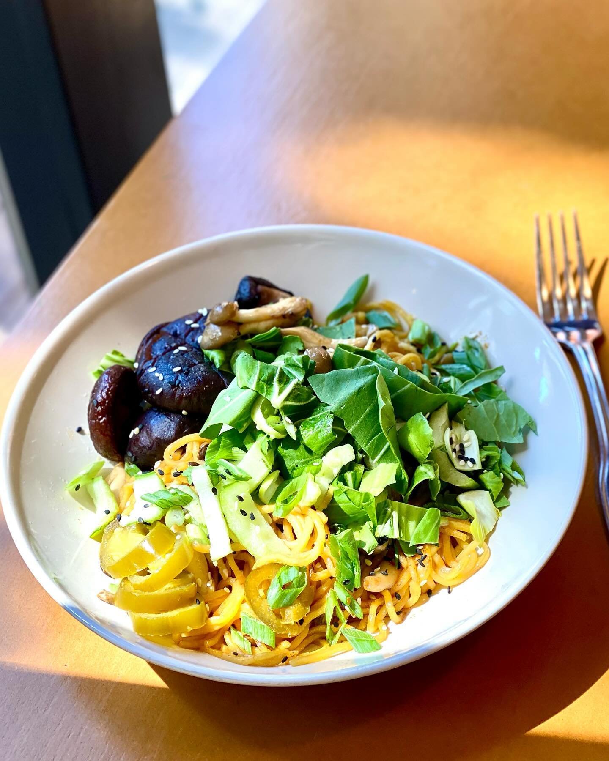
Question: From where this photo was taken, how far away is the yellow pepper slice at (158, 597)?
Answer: 360 mm

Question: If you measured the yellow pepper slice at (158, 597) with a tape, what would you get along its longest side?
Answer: 28 mm

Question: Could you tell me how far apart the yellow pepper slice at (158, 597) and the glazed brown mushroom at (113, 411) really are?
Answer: 86 mm

